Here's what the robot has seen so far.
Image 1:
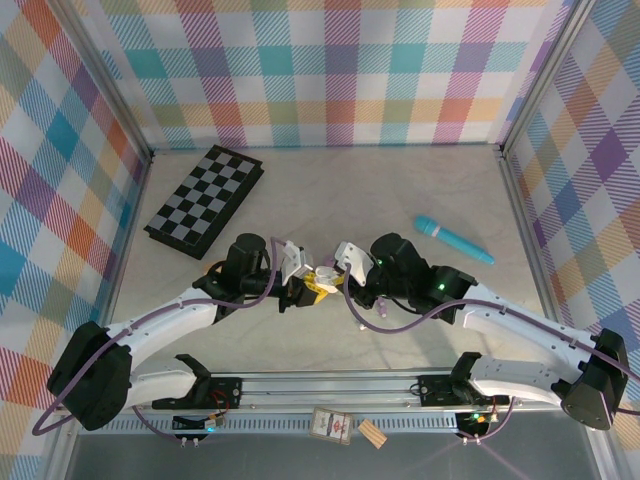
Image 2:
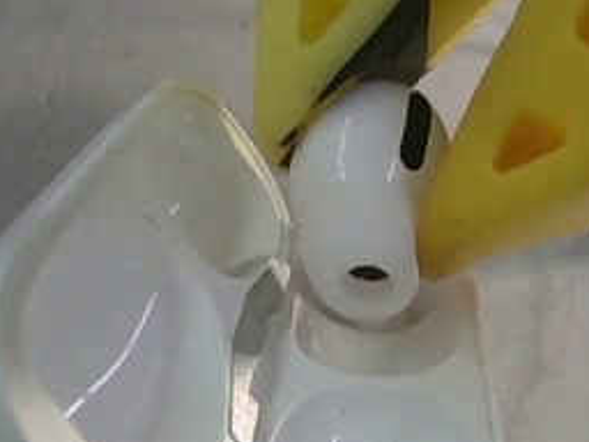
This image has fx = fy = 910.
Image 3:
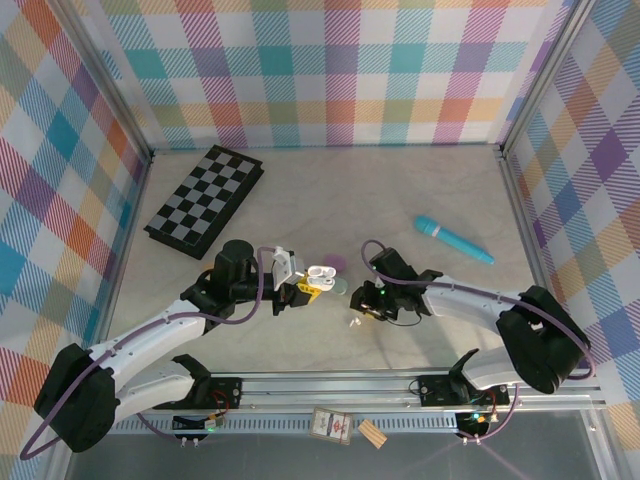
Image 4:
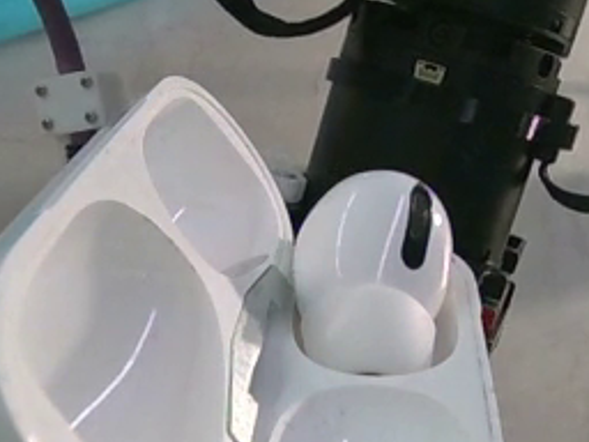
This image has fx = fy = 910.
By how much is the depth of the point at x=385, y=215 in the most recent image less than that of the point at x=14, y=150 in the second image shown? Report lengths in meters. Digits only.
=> 0.266
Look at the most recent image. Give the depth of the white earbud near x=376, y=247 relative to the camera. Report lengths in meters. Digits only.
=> 0.086
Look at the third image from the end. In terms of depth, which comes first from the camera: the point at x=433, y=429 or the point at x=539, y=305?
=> point at x=433, y=429
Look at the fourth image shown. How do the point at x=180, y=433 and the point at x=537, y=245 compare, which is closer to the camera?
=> point at x=180, y=433
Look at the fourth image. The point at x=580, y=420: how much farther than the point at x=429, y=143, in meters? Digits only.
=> 0.117
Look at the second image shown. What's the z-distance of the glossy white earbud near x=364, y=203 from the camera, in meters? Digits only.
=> 0.077
